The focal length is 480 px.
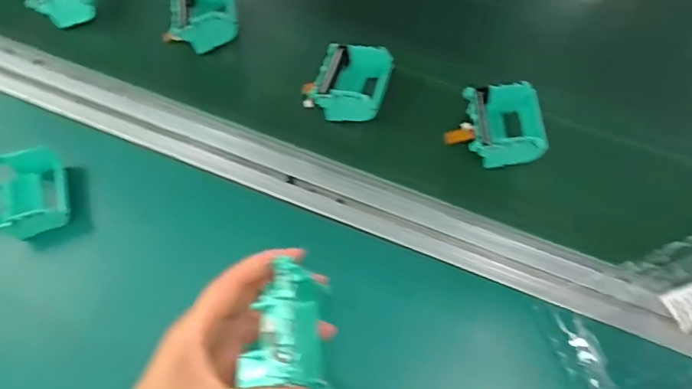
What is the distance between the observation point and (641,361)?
1.186ft

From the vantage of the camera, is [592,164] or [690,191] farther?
[592,164]

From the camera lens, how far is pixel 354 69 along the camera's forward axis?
46.9 centimetres

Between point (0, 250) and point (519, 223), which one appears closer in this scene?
point (0, 250)

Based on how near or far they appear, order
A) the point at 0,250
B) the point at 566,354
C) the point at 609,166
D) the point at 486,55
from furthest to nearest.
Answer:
the point at 486,55 > the point at 609,166 > the point at 0,250 > the point at 566,354

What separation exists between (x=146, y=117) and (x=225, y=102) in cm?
8.4

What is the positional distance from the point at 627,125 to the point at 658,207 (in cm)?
12.0

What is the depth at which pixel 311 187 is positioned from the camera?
0.453m

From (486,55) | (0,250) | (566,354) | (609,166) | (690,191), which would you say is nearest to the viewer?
(566,354)

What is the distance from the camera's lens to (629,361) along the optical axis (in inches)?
14.26

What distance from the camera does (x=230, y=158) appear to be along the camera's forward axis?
464mm

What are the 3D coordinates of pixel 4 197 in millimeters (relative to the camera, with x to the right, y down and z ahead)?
(-294, 3, 413)

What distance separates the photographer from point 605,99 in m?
0.678

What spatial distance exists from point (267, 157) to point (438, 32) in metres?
0.444

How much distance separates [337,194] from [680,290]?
0.294 metres

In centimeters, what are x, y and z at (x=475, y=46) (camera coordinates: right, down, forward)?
(20.7, -23.6, 76.4)

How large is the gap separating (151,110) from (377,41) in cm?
40.8

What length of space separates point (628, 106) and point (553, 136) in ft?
0.343

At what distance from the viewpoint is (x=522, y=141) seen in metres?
0.401

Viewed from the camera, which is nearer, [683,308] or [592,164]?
[683,308]

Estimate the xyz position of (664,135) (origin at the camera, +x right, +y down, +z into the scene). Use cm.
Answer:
(41.3, -7.7, 62.1)

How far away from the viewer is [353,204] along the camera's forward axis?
447 mm

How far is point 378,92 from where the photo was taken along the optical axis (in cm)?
44.4
